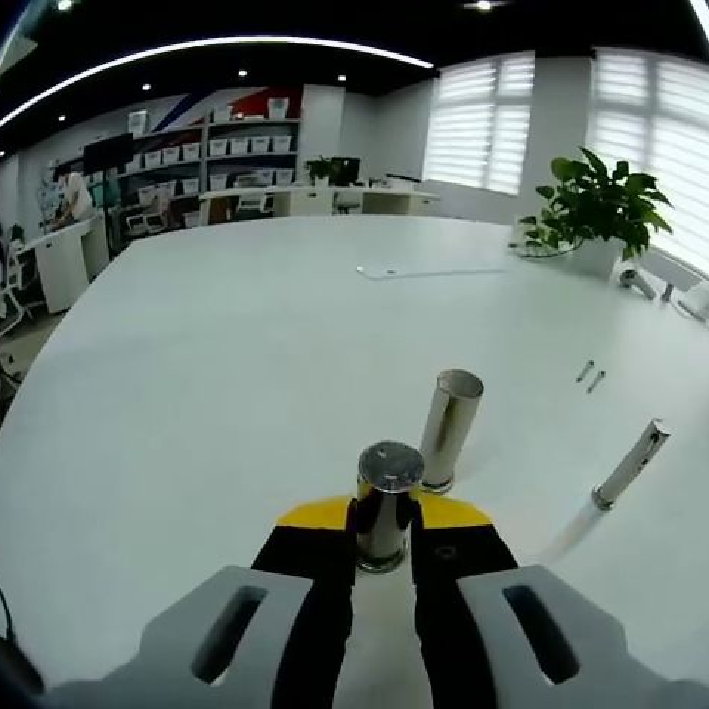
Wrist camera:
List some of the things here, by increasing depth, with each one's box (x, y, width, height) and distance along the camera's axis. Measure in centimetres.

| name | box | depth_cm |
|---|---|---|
| green potted plant | [516, 148, 156, 130] | 59.7 |
| window blind | [424, 53, 111, 142] | 257.9 |
| green potted plant | [306, 155, 29, 31] | 272.6 |
| white storage bin | [143, 151, 18, 17] | 293.7 |
| white storage bin | [182, 143, 17, 18] | 317.8 |
| white storage bin | [267, 97, 23, 23] | 338.5 |
| white storage bin | [250, 136, 20, 18] | 361.3 |
| white storage bin | [272, 136, 20, 16] | 375.6 |

